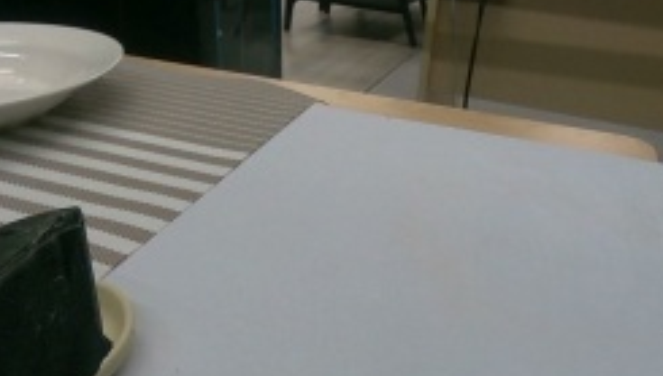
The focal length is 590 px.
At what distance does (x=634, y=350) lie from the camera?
232 millimetres

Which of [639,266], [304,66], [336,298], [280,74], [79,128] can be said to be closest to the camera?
[336,298]

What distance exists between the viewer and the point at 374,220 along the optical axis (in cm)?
31.7

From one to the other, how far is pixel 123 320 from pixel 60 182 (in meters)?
0.152

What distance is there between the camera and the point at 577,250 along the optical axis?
11.74 inches

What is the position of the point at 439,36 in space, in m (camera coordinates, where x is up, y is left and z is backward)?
(0.389, -0.281, -1.553)

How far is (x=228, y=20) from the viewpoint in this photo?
1.808 m

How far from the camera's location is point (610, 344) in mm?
234

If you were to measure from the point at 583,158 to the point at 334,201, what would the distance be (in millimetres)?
184

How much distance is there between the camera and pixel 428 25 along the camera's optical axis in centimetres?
155.8

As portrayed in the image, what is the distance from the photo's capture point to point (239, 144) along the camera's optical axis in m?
0.399

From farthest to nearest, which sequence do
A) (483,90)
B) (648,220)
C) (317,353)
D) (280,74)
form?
(280,74), (483,90), (648,220), (317,353)

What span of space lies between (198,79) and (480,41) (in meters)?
1.150

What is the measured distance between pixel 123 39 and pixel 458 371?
1499 millimetres

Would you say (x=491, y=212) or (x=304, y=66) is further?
(x=304, y=66)

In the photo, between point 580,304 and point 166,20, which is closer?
point 580,304

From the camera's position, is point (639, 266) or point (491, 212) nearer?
point (639, 266)

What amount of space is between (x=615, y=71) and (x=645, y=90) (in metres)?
0.085

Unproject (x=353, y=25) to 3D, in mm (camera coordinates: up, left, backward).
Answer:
(1033, -142, -3868)

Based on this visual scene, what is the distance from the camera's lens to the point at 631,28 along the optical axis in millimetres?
1385

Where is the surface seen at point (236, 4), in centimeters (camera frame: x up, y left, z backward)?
(55.6, 28.7, -184.7)

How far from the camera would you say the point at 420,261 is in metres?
0.284

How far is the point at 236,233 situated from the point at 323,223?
0.046 metres
